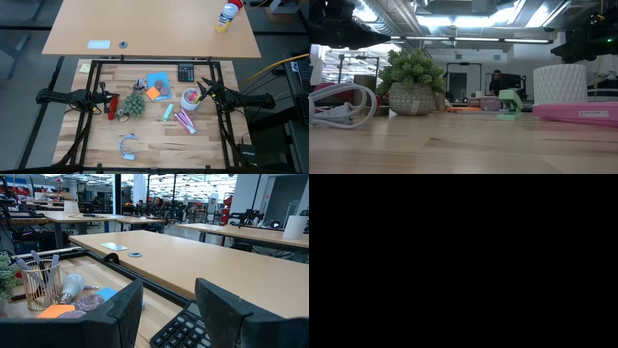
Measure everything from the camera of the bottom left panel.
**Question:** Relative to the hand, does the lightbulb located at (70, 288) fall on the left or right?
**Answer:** left

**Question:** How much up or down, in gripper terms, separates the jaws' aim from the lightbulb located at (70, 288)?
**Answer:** down: 156 mm

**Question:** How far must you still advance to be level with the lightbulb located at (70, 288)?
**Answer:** about 267 mm

